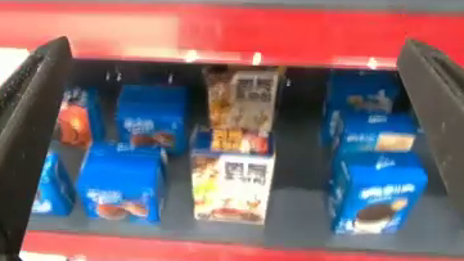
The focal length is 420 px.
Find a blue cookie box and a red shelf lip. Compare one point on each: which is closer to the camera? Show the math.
Blue cookie box: at (374, 178), depth ≈ 51.5 cm
Red shelf lip: at (246, 34), depth ≈ 31.5 cm
Depths: 31.5 < 51.5
Closer to the camera: red shelf lip
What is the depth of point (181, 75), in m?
0.780
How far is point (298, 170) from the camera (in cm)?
66.9
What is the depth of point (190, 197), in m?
0.626
